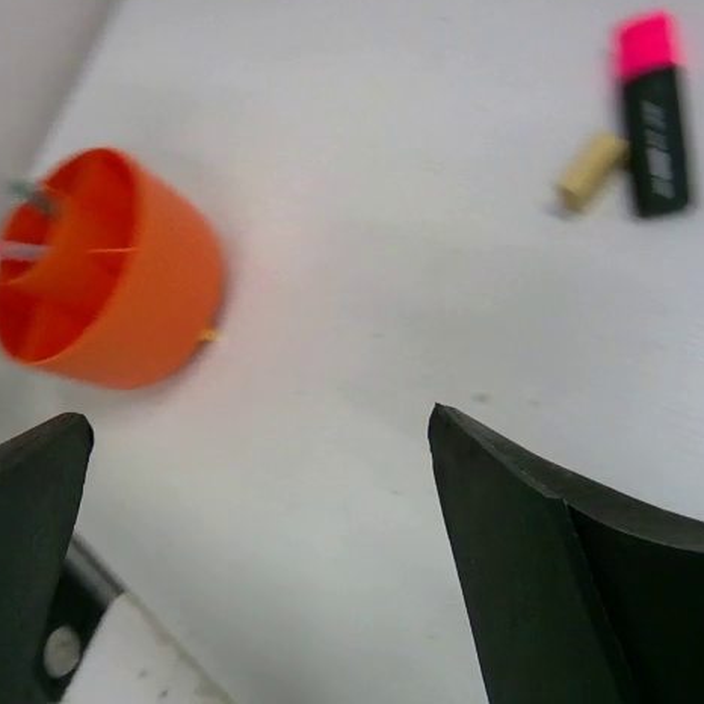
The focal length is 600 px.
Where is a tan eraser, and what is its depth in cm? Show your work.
Location: (589, 168)
Edge pixels: (575, 157), (605, 181)
Apparent size = √((605 - 575)² + (181 - 157)²) = 38 px
Actual size ≈ 1.8 cm
Depth = focal length · actual size / apparent size = 600 · 1.8 / 38 = 28.4 cm
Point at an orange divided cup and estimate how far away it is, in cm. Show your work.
Location: (117, 304)
Edge pixels: (79, 378), (140, 165)
Apparent size = √((140 - 79)² + (378 - 165)²) = 222 px
Actual size ≈ 13.2 cm
Depth = focal length · actual size / apparent size = 600 · 13.2 / 222 = 35.7 cm
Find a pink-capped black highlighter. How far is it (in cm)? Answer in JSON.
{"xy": [650, 73], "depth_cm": 28.4}
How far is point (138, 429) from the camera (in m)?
0.423
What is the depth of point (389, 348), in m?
0.335
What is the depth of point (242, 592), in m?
0.338
